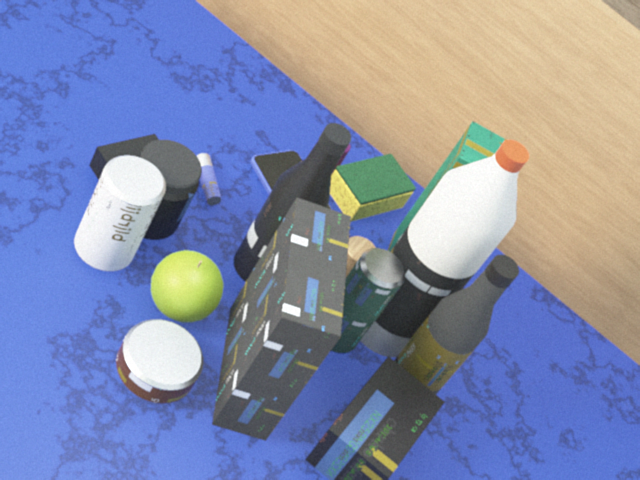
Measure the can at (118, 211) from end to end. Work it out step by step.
Physical size ~ 13.1 cm
Opposite edges: (92, 266), (144, 160)
Size in the image = sqrt((144 - 92)**2 + (266 - 160)**2) = 118 px
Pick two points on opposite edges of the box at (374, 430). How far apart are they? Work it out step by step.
Physical size ~ 7.7 cm
Opposite edges: (346, 408), (405, 455)
Size in the image = sqrt((405 - 346)**2 + (455 - 408)**2) = 75 px
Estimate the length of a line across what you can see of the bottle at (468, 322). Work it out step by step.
Physical size ~ 5.9 cm
Opposite edges: (441, 300), (485, 336)
Size in the image = sqrt((485 - 441)**2 + (336 - 300)**2) = 57 px
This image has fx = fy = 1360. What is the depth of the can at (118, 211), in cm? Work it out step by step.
Depth = focal length * physical size / size in the image = 1360 * 13.1 / 118 = 151.0 cm
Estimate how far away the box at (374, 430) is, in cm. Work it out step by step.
Depth = focal length * physical size / size in the image = 1360 * 7.7 / 75 = 139.6 cm
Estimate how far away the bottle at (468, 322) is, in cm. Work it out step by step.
Depth = focal length * physical size / size in the image = 1360 * 5.9 / 57 = 140.8 cm
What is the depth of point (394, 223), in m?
1.68
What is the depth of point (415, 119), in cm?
195.4
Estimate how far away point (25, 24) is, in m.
1.64
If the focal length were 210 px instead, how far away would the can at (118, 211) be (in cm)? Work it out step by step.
Depth = focal length * physical size / size in the image = 210 * 13.1 / 118 = 23.3 cm
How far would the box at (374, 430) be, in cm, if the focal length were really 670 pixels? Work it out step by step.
Depth = focal length * physical size / size in the image = 670 * 7.7 / 75 = 68.8 cm
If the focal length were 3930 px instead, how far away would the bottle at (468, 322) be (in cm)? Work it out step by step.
Depth = focal length * physical size / size in the image = 3930 * 5.9 / 57 = 406.8 cm
